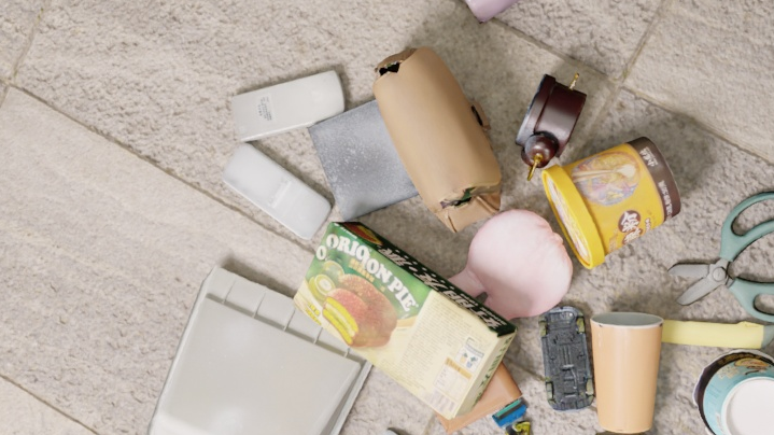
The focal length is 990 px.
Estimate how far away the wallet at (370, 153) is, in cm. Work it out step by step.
Opposite edges: (340, 113), (381, 208)
Actual size across the line of sight ~ 12.0 cm
Apparent size = sqrt((381 - 340)**2 + (208 - 113)**2) = 103 px
Distance from the camera = focal length * actual size / apparent size = 990 * 12.0 / 103 = 115.3 cm
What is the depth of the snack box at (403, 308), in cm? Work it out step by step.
Opposite edges: (312, 258), (490, 379)
Actual size across the line of sight ~ 23.8 cm
Apparent size = sqrt((490 - 312)**2 + (379 - 258)**2) = 215 px
Distance from the camera = focal length * actual size / apparent size = 990 * 23.8 / 215 = 109.6 cm
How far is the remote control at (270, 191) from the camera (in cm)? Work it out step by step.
Opposite edges: (229, 158), (323, 225)
Actual size across the line of sight ~ 13.6 cm
Apparent size = sqrt((323 - 229)**2 + (225 - 158)**2) = 115 px
Distance from the camera = focal length * actual size / apparent size = 990 * 13.6 / 115 = 117.1 cm
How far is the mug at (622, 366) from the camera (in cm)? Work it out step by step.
Opposite edges: (626, 312), (626, 434)
Actual size across the line of sight ~ 13.5 cm
Apparent size = 434 - 312 = 122 px
Distance from the camera = focal length * actual size / apparent size = 990 * 13.5 / 122 = 109.5 cm
